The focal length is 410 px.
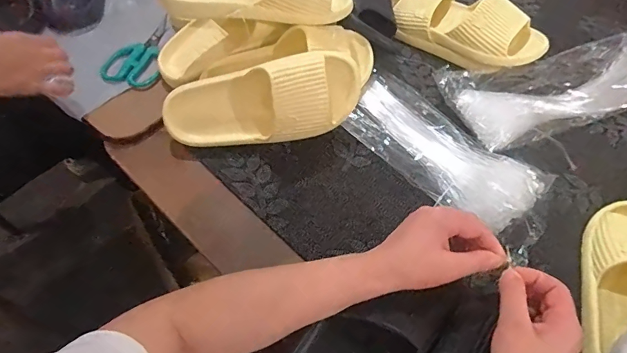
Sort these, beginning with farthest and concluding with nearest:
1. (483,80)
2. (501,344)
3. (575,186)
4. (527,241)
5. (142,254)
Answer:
(142,254), (483,80), (575,186), (527,241), (501,344)

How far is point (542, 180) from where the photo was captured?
519mm

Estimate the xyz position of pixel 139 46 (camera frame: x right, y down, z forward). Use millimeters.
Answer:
(-267, -199, 635)

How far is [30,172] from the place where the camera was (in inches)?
31.14

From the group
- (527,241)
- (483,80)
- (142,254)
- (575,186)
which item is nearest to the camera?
(527,241)

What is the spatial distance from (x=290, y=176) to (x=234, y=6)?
0.220 meters

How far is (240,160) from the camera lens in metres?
0.542

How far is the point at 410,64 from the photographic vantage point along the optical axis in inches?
26.94

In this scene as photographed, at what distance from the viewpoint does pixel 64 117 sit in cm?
76.2

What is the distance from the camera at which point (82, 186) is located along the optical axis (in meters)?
1.242

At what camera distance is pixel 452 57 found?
0.661m

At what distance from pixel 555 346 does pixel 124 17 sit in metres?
0.730

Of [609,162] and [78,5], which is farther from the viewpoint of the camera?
[78,5]

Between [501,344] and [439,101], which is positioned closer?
[501,344]

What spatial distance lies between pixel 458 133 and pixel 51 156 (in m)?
0.740

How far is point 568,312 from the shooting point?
351 mm

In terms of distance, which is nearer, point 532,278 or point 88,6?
point 532,278

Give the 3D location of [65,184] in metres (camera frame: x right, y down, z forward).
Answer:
(-0.725, 0.024, 1.213)

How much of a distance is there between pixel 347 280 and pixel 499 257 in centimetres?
14.8

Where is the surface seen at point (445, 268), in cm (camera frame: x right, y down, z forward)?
(12.2, 8.5, 38.3)

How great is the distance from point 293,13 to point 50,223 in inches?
41.34

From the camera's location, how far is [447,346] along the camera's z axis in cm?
39.3

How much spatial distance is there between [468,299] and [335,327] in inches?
5.85
